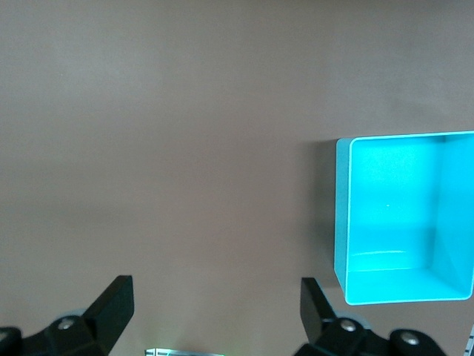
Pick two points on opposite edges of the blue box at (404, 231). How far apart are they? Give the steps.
Actual span ~ 32.6 cm
Edges: (404, 135), (404, 301)
Span in pixels = 301 - 135 = 166 px
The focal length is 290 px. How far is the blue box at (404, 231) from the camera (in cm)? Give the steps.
Depth = focal length * actual span / span in pixels = 290 * 32.6 / 166 = 57.0 cm
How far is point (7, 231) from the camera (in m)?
0.63
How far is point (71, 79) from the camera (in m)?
0.56
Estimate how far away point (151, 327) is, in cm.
68.4
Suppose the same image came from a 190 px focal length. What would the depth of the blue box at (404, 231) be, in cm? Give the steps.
Depth = focal length * actual span / span in pixels = 190 * 32.6 / 166 = 37.3 cm
